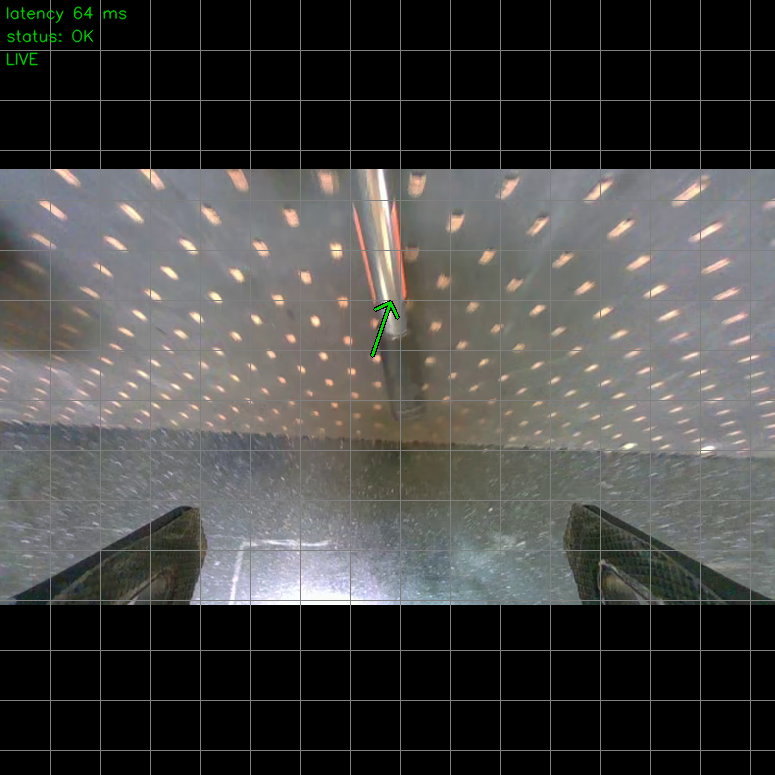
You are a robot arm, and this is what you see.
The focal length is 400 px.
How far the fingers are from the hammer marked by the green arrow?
80 mm
